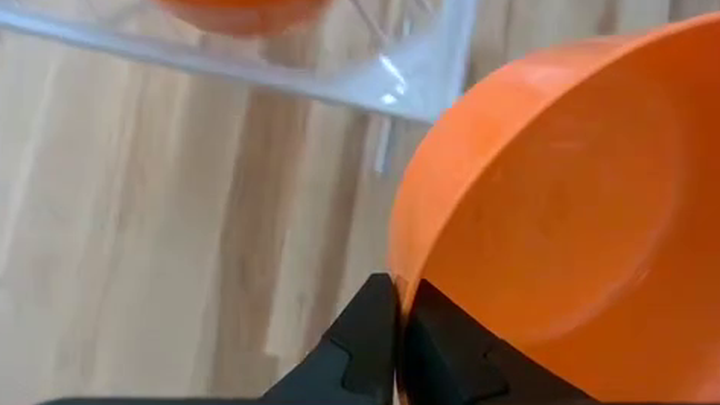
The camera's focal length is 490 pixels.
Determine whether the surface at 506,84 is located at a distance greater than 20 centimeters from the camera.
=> Nope.
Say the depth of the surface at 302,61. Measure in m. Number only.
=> 0.365
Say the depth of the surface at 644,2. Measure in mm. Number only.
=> 401
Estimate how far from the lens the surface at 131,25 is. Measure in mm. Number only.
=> 357
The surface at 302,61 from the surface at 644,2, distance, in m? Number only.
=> 0.282
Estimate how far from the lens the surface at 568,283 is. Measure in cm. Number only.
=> 15.4
